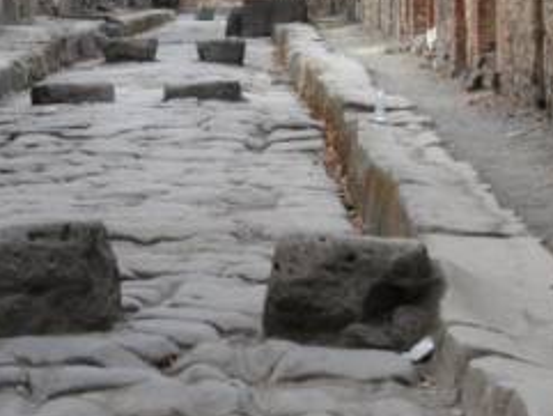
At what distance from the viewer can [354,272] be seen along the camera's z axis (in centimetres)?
605

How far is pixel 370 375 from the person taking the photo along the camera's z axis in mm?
5586

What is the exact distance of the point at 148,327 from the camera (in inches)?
243

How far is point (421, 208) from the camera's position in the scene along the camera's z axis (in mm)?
7655

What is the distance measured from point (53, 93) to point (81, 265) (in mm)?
9870

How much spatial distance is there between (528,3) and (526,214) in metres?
4.68

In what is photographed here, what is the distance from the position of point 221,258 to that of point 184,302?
103 cm

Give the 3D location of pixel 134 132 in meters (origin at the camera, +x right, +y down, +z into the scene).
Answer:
(-0.86, -0.46, 13.29)

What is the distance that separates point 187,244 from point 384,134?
300cm

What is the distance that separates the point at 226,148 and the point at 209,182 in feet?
6.31

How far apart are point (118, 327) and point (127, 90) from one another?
1143cm

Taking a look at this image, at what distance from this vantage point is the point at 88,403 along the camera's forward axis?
525 centimetres

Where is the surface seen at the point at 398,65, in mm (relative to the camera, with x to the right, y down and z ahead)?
(1060, -1241, 19287)

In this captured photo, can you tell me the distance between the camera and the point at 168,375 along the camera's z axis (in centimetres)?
565

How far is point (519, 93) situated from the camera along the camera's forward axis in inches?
531

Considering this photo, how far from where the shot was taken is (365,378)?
558cm

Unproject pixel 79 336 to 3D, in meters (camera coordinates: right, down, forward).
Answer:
(-0.54, 0.35, 6.02)

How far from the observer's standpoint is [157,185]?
10.2 meters
